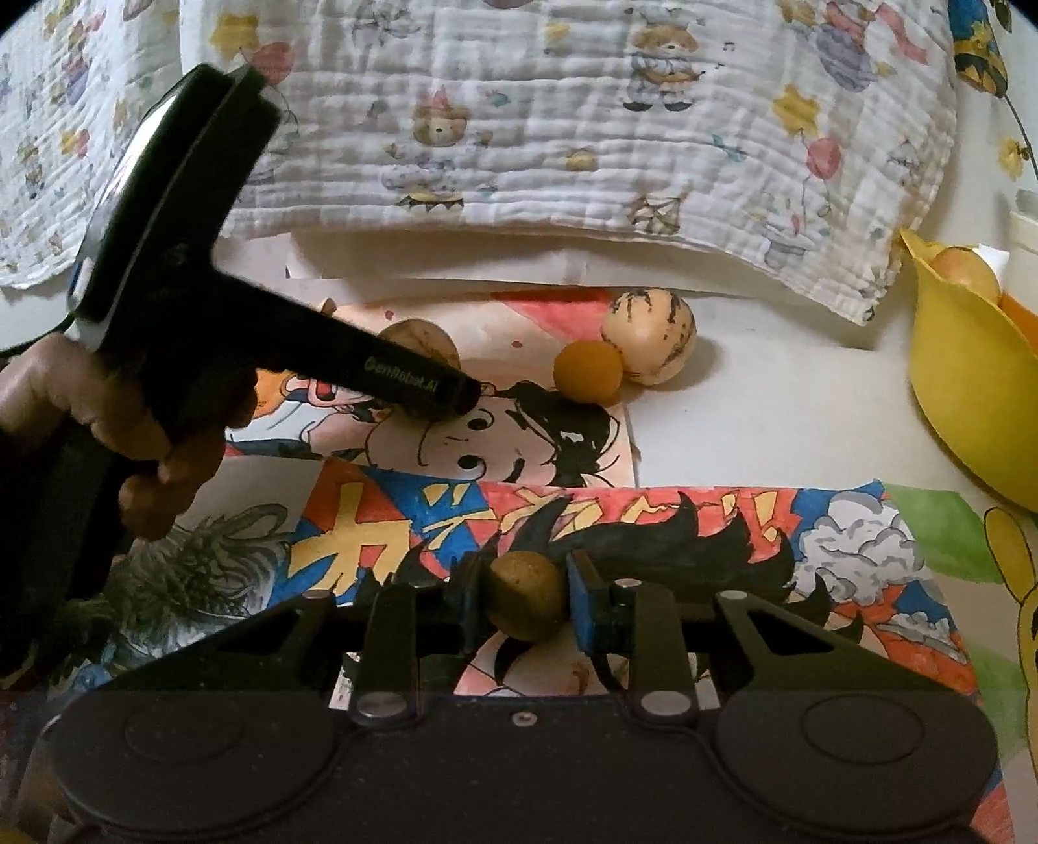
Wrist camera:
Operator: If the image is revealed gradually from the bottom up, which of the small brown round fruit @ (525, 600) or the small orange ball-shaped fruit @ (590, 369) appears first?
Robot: The small brown round fruit
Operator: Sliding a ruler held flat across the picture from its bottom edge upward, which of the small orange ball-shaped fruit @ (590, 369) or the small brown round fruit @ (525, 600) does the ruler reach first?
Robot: The small brown round fruit
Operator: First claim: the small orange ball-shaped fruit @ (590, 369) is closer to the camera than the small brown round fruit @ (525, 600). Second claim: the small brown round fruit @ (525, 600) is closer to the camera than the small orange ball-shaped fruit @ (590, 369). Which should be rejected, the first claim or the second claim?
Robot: The first claim
